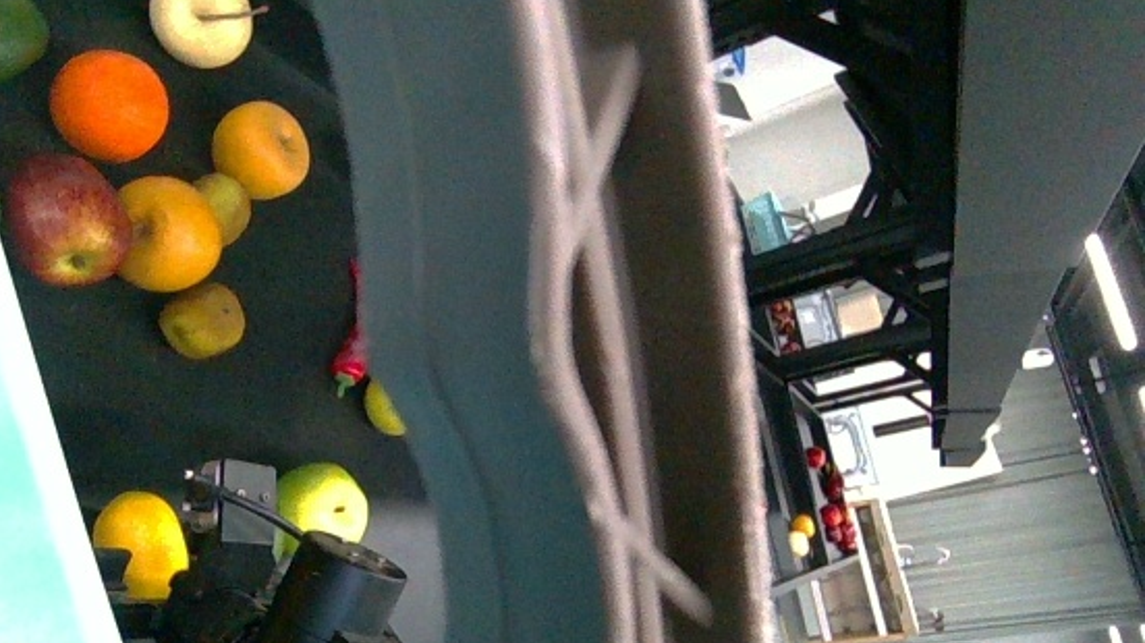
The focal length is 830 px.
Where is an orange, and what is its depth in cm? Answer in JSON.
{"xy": [104, 98], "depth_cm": 55.7}
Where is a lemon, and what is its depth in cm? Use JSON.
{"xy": [137, 523], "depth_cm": 50.2}
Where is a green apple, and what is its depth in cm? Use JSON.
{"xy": [322, 496], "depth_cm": 64.1}
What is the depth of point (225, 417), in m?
0.656
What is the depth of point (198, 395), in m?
0.638
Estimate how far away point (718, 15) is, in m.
0.919
